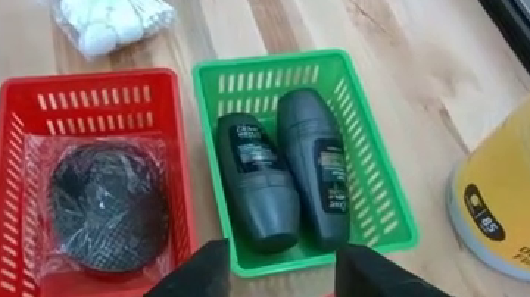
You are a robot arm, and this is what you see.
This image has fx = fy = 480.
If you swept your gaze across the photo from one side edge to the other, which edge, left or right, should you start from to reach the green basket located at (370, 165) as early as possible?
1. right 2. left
1.

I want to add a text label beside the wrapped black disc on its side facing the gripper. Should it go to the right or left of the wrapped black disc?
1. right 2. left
1.

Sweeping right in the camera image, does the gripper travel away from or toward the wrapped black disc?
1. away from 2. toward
1.

